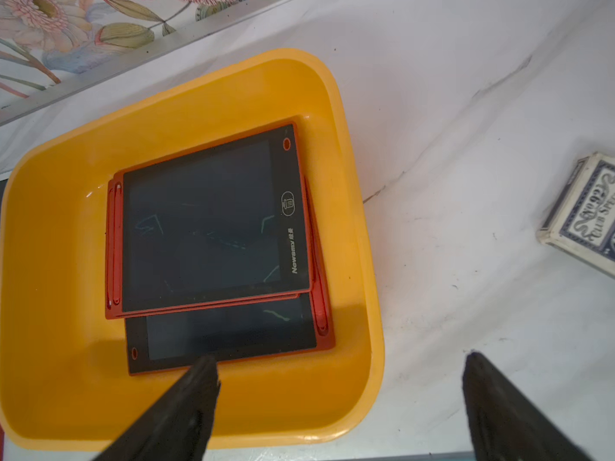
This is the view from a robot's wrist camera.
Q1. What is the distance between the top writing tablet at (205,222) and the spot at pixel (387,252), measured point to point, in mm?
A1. Roughly 169 millimeters in a straight line.

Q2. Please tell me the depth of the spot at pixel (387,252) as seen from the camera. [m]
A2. Roughly 0.24 meters from the viewpoint.

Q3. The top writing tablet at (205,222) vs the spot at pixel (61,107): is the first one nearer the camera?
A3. Yes.

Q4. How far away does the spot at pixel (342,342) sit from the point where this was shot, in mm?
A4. Roughly 241 millimeters from the viewpoint.

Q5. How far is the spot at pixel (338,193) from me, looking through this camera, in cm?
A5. Roughly 25 centimeters from the viewpoint.

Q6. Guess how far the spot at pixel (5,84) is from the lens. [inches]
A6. Depth: 18 inches.

